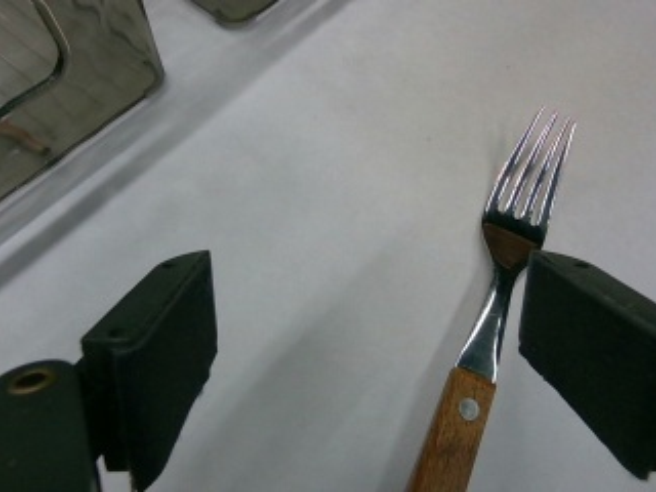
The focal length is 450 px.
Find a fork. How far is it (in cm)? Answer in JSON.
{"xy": [515, 222], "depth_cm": 16.6}
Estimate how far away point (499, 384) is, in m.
0.142
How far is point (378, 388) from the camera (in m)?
0.138
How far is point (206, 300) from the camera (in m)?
0.089
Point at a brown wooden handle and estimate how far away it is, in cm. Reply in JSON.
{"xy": [452, 445], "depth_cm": 12.3}
